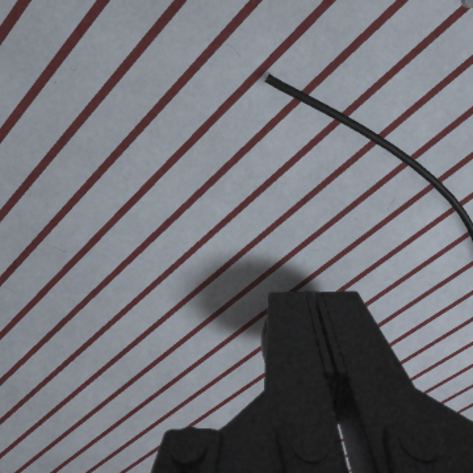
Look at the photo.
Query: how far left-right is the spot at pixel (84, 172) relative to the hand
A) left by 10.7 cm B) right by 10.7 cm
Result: A) left by 10.7 cm
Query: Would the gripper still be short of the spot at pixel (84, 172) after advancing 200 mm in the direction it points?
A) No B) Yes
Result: A) No
